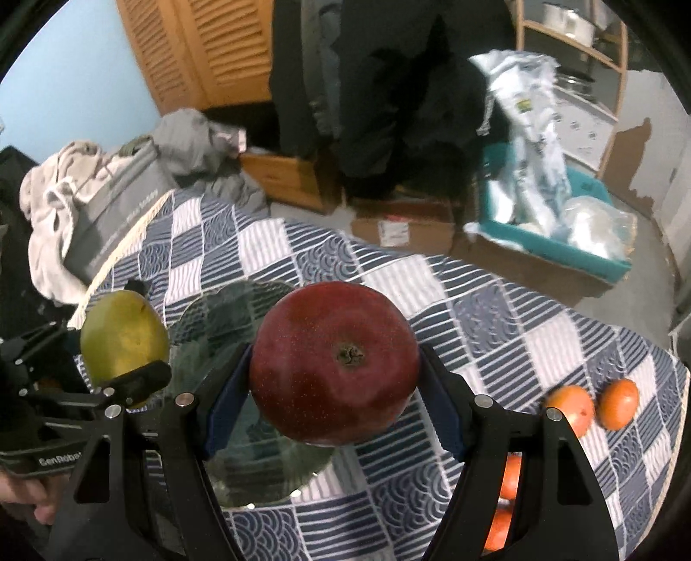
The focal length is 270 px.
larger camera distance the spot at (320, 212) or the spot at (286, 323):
The spot at (320, 212)
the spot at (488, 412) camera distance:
65 mm
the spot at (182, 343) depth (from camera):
313 mm
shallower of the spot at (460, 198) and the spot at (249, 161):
The spot at (460, 198)
